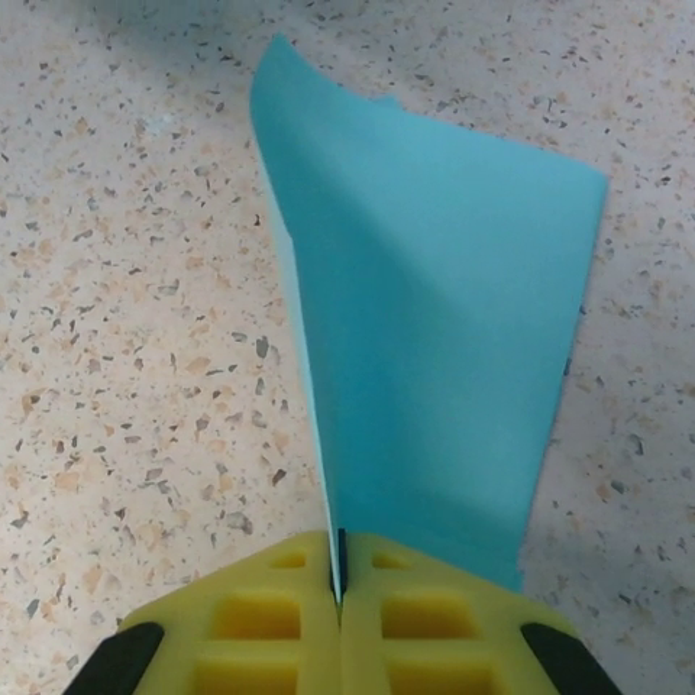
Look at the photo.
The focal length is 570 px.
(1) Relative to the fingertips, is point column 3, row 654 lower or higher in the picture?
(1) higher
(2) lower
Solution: 2
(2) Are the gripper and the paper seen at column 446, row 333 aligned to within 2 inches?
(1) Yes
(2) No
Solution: 1
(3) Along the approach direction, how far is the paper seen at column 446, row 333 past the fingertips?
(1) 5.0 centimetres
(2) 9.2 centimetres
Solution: 1
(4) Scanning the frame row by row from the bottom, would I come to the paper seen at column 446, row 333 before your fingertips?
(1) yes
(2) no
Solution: 2
